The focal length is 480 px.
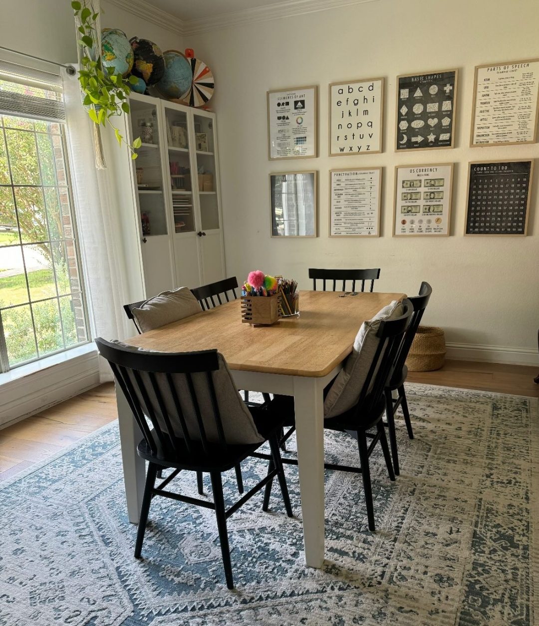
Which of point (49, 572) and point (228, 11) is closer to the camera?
point (49, 572)

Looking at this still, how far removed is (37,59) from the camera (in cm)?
304

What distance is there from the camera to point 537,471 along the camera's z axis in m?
2.27

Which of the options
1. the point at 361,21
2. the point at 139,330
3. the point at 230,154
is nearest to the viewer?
the point at 139,330

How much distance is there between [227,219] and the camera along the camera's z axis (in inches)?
179

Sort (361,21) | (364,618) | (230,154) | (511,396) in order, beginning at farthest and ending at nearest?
(230,154)
(361,21)
(511,396)
(364,618)

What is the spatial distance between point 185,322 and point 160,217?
172 cm

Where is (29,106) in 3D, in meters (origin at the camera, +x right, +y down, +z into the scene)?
(-1.52, -1.31, 3.06)

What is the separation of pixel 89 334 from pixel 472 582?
3.06 metres

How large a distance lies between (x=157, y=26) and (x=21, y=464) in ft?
11.7

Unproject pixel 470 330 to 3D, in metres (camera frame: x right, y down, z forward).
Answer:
(1.62, 0.15, 3.90)

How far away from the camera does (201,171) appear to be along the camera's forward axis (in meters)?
4.30

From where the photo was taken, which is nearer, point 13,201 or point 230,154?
point 13,201

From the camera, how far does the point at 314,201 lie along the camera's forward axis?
13.7 feet

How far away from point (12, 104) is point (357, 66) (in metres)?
2.52

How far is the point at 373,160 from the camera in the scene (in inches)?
154

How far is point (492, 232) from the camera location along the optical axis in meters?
3.67

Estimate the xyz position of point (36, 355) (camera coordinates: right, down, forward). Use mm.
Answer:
(-1622, 299, 3361)

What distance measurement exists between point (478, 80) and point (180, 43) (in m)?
2.56

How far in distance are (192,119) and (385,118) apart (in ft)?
5.17

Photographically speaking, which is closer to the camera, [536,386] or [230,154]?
[536,386]

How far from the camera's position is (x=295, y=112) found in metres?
4.07

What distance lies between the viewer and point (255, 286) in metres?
2.16
